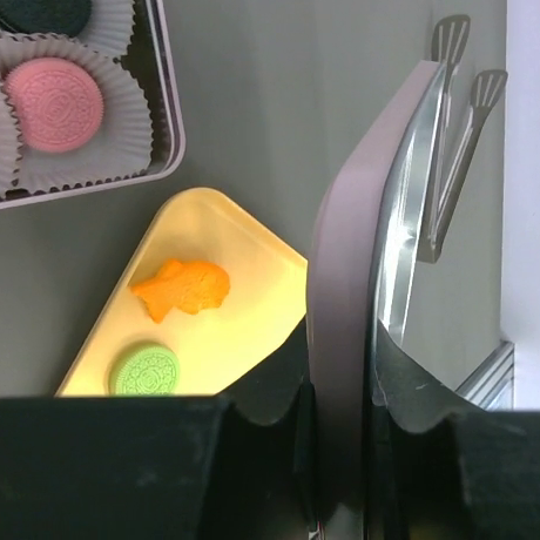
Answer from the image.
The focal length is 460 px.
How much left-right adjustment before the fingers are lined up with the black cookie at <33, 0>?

13.9 cm left

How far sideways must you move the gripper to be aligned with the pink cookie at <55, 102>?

13.3 cm left

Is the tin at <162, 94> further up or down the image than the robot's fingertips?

Up

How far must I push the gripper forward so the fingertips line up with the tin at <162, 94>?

12.9 cm

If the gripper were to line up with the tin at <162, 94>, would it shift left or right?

Left

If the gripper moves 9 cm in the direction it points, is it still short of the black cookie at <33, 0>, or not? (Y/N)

Y

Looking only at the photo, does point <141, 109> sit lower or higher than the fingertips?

Higher

